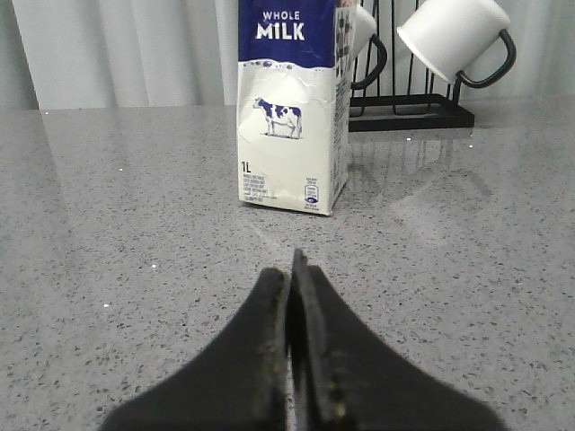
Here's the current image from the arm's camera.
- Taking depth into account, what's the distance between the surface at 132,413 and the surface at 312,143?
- 27.0 centimeters
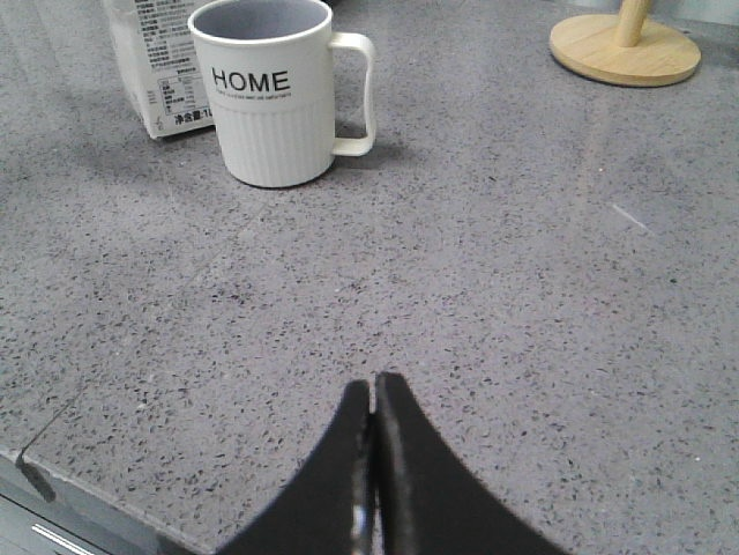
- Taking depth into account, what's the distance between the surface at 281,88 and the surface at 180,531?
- 22.2 centimeters
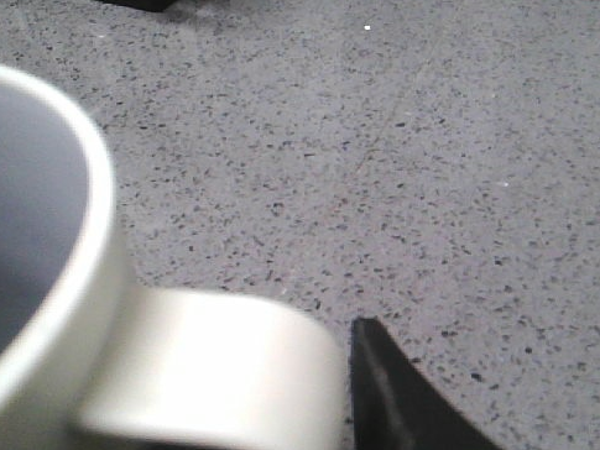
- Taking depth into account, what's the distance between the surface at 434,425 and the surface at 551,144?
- 16.7 centimeters
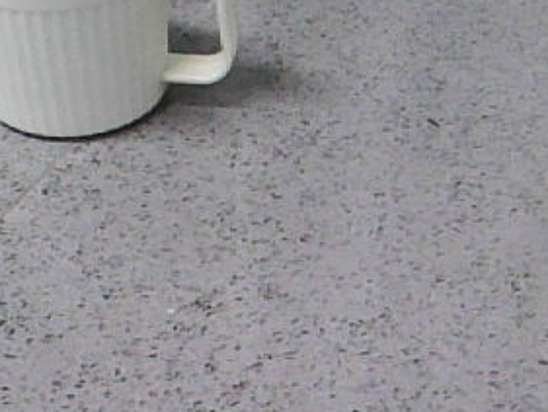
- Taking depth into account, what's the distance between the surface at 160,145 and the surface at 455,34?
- 14.9 centimeters
